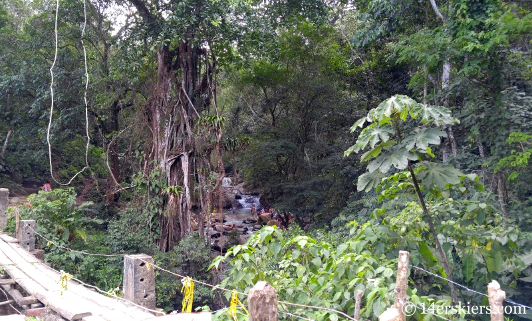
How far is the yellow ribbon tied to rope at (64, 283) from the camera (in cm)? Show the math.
Edge pixels: (70, 274), (60, 294)
True size ≈ 26.4 cm
Size in the image = √((70 - 60)² + (294 - 274)²) = 22 px
Focal length ≈ 390 px
Depth = focal length × true size / size in the image = 390 × 26.4 / 22 = 468.0 cm
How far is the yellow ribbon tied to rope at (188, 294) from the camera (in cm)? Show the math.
Edge pixels: (187, 276), (187, 312)
True size ≈ 33.8 cm
Size in the image = 312 - 276 = 36 px
Depth = focal length × true size / size in the image = 390 × 33.8 / 36 = 366.2 cm
